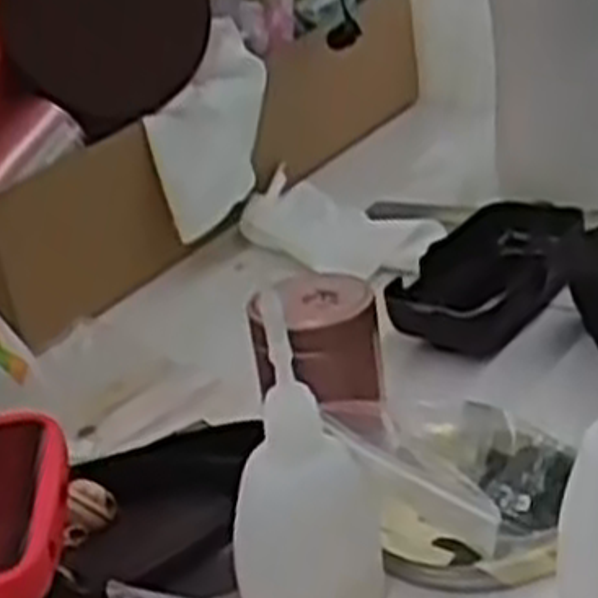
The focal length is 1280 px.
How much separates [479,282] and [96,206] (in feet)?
0.58

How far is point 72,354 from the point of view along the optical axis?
0.56 metres

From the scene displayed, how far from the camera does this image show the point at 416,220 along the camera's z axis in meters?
0.61

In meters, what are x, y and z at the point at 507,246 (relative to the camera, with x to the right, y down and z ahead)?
(0.097, -0.024, 0.594)

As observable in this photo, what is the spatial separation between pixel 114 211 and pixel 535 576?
0.29 meters

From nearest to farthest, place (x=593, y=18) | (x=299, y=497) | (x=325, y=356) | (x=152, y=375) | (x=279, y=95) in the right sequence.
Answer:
(x=299, y=497), (x=325, y=356), (x=152, y=375), (x=593, y=18), (x=279, y=95)

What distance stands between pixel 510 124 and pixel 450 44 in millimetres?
167

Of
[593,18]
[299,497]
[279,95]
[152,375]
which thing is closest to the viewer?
[299,497]

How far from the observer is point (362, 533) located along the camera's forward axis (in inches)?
15.08

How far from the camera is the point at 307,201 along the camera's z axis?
67.1cm

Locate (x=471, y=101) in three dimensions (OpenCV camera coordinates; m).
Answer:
(0.109, -0.123, 0.819)

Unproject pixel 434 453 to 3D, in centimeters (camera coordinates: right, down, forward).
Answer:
(4.3, 4.9, 40.5)

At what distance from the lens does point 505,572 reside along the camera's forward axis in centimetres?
38.6

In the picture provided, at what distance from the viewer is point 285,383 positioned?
1.164ft

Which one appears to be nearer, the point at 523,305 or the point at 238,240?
the point at 523,305

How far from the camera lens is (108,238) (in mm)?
601

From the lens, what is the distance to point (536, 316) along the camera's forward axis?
21.94 inches

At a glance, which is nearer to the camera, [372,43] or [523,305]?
[523,305]

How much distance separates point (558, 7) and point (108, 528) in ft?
1.08

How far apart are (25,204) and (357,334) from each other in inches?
7.36

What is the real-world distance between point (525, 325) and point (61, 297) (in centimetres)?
20.8

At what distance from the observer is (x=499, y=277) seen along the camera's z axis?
1.892 ft

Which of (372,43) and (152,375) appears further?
(372,43)
